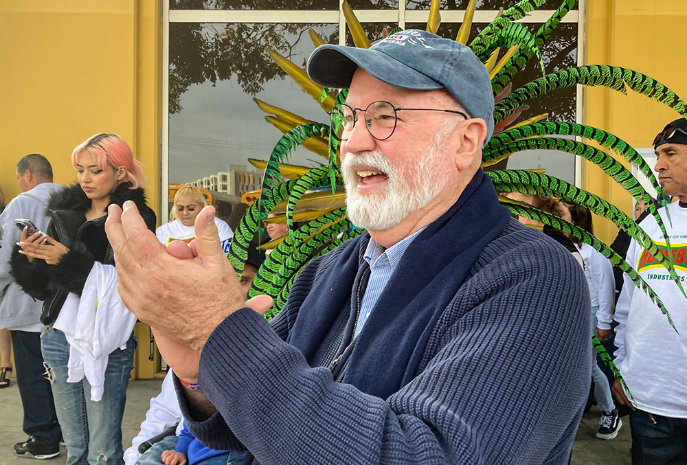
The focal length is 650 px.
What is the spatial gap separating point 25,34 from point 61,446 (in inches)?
164

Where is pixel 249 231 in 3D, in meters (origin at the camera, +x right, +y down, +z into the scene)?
(-0.27, 0.00, 1.86)

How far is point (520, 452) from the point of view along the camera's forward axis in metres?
1.04

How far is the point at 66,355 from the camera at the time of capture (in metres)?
4.01

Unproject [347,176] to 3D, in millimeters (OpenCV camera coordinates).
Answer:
(9, -130, 1510)

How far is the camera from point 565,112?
21.9ft

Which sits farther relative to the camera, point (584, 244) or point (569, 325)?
point (584, 244)

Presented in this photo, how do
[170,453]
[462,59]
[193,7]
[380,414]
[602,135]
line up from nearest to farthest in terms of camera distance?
[380,414]
[462,59]
[602,135]
[170,453]
[193,7]

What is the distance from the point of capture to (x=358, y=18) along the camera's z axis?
6.64 m

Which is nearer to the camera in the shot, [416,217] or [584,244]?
[416,217]

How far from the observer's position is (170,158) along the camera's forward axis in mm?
6848

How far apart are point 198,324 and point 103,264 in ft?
10.4

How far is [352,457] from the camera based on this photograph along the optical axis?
96cm

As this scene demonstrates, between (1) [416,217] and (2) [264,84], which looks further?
(2) [264,84]

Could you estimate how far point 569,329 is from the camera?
1.13 metres

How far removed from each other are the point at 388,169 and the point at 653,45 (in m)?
6.05

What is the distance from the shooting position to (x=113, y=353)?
400 centimetres

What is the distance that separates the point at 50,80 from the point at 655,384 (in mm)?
6145

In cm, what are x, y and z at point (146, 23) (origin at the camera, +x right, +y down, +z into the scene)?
(-204, -216, 668)

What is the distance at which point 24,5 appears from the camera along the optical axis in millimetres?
6625

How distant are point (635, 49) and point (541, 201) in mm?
3504

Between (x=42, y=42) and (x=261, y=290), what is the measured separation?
5834mm

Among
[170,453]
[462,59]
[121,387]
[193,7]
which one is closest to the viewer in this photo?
[462,59]
